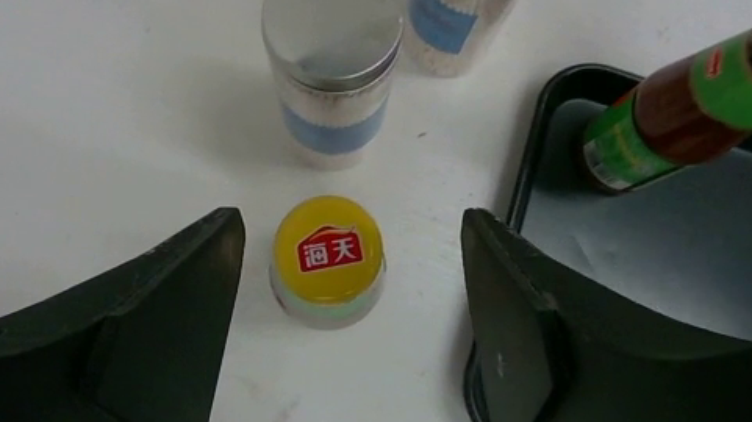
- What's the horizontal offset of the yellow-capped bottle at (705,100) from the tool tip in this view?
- Just about 15.2 cm to the right.
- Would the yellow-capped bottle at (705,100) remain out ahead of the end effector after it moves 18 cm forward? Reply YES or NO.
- NO
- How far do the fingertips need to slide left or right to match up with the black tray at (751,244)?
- Maybe 24.9 cm to the right.
